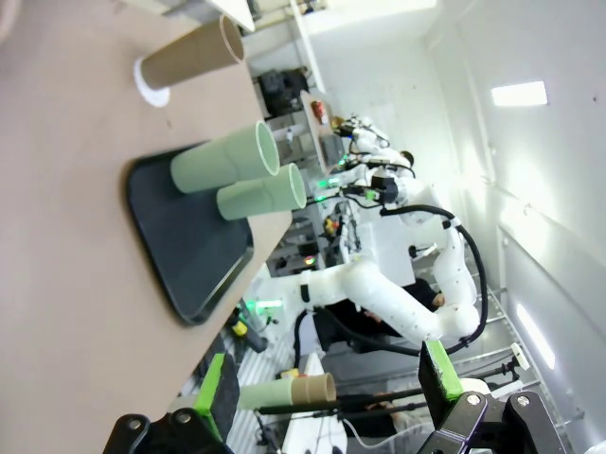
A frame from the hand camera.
Prompt: Pixel column 468, row 150 is how far from the camera? Measure in centimetres.
Response: 416 centimetres

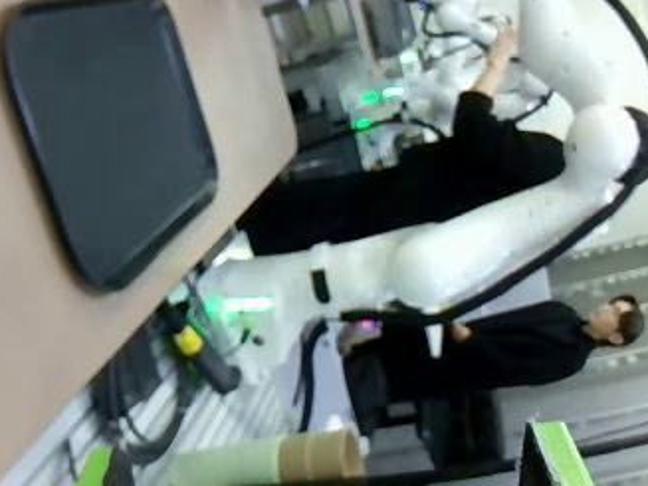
Prompt: Pixel column 543, row 328 is how far from the camera? Measure in centimetres.
Response: 240 centimetres

